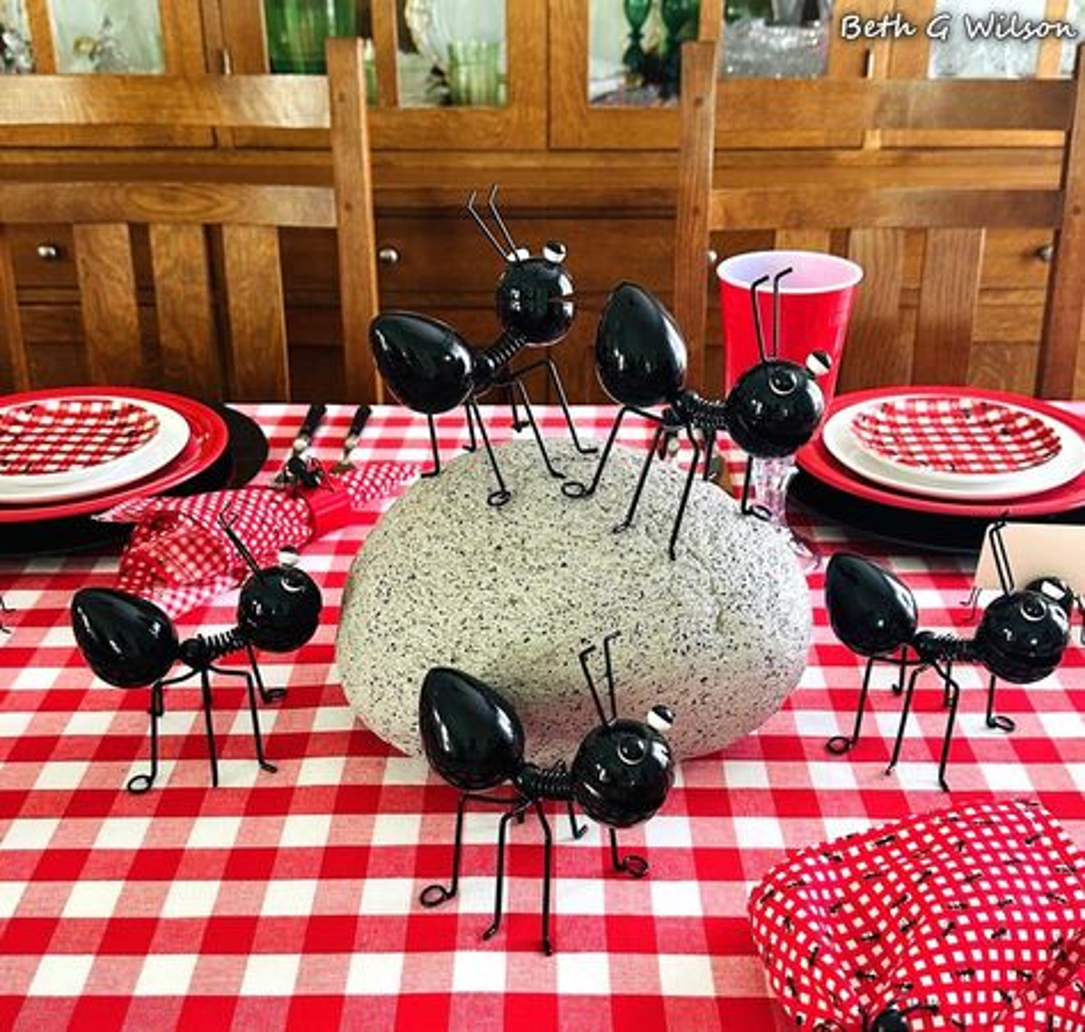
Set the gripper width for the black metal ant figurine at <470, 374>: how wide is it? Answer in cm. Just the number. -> 13.6
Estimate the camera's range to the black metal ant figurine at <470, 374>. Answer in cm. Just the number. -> 119.5
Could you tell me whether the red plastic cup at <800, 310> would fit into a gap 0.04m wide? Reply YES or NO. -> NO
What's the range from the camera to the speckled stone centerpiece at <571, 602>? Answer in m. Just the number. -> 1.155
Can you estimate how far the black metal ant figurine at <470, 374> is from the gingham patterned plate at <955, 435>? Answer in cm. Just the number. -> 49.4
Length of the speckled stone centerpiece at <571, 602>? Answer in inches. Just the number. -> 9.9
